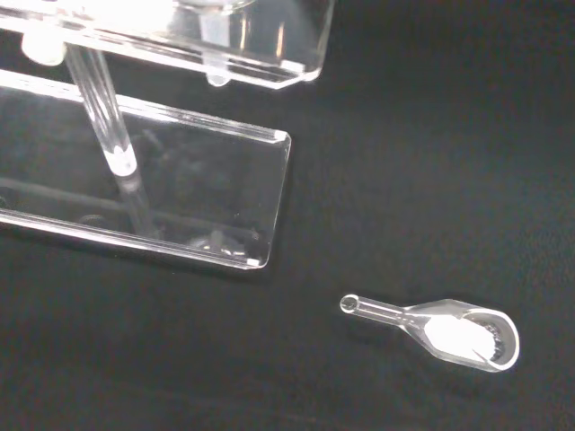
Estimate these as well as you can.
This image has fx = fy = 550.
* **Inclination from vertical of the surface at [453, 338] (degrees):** 72 deg
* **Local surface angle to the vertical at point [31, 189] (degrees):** 90 deg
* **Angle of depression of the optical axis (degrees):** 68 deg
